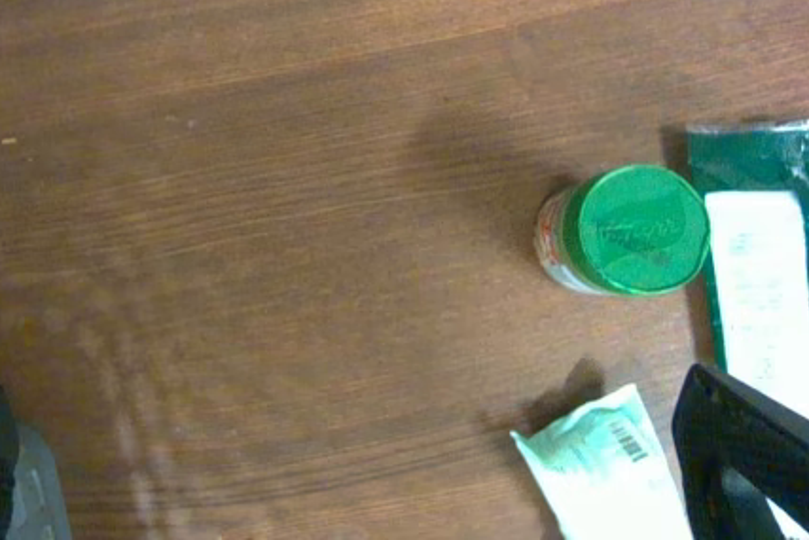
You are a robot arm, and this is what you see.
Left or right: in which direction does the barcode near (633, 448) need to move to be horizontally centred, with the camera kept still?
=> left
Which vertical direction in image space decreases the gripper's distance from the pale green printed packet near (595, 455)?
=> down
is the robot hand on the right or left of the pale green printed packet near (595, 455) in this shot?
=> left
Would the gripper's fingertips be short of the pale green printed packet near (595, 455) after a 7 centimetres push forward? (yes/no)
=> Yes.
